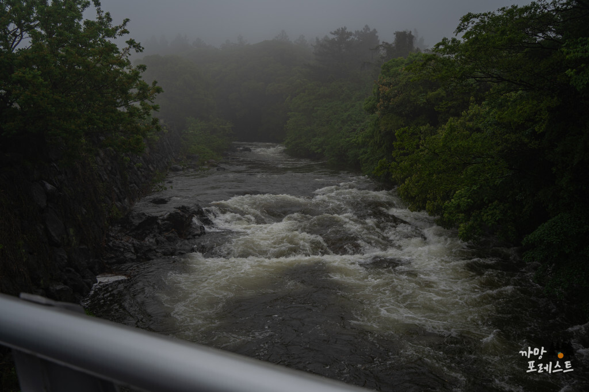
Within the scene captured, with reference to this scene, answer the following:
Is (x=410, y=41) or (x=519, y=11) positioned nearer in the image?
(x=519, y=11)

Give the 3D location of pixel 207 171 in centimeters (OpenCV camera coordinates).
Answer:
(-605, -171, 2527)

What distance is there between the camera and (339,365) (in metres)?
6.41

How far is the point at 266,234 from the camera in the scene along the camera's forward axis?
42.2 feet

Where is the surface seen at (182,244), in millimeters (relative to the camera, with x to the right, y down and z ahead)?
(-3718, 1607, 11945)

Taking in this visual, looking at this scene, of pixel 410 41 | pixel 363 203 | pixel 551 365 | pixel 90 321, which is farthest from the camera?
pixel 410 41

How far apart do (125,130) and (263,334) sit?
9.62 meters

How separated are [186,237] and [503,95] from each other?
35.5ft

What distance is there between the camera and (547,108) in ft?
27.1

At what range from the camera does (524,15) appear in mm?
8953

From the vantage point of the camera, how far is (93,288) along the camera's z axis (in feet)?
30.3

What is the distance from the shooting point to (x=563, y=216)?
7.59 m

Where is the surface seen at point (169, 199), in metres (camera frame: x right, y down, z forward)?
(-5.54, 0.14, 16.06)

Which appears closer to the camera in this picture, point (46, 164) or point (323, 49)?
point (46, 164)

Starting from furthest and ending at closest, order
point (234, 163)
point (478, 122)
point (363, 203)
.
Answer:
1. point (234, 163)
2. point (363, 203)
3. point (478, 122)

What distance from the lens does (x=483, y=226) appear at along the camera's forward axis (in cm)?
1281

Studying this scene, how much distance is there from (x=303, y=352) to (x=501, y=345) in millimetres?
3722

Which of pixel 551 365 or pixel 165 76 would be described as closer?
pixel 551 365

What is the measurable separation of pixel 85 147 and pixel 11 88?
337cm

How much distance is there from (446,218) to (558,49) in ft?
15.7

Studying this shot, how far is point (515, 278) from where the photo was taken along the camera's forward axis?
9.50m

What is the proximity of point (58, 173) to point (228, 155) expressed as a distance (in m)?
25.3

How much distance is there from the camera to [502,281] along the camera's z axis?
930cm
